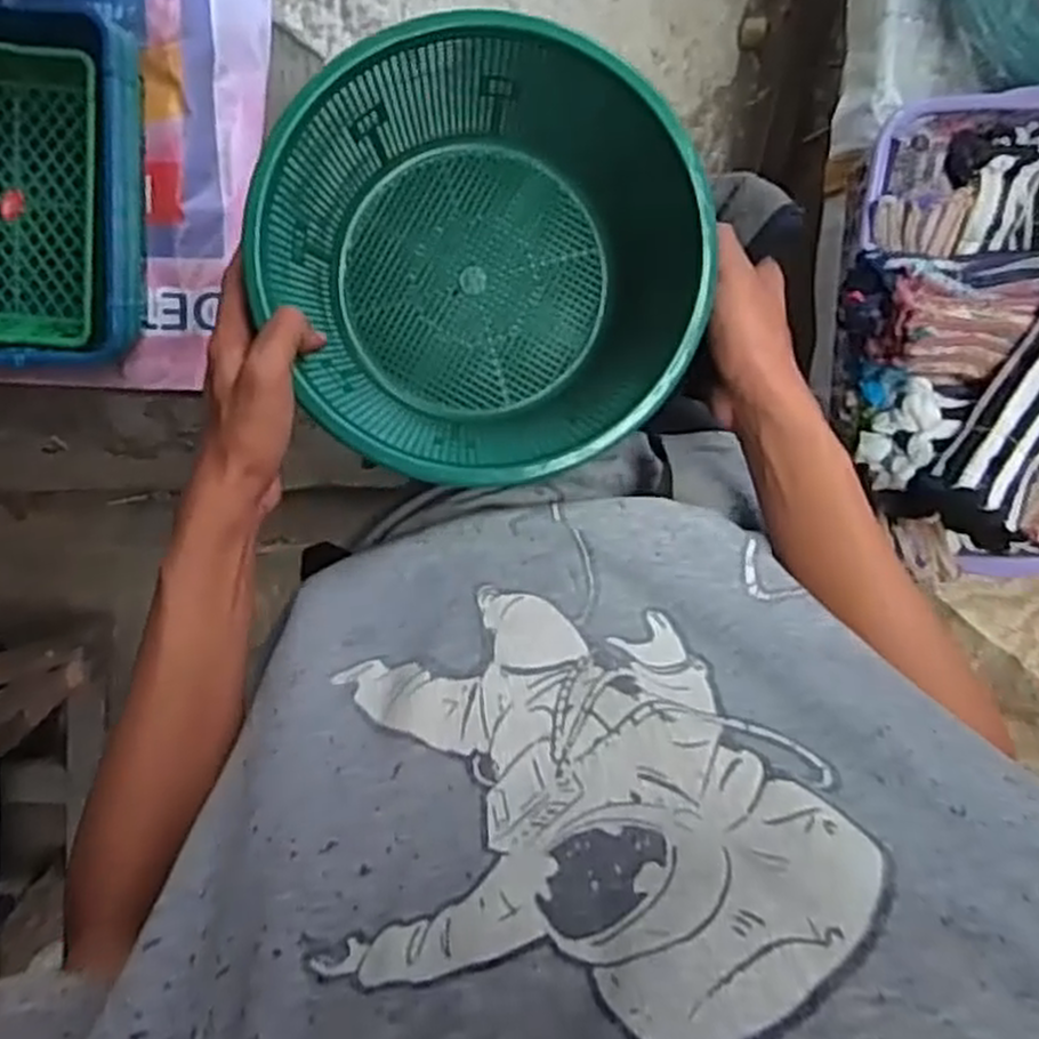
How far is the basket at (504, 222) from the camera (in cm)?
55.8
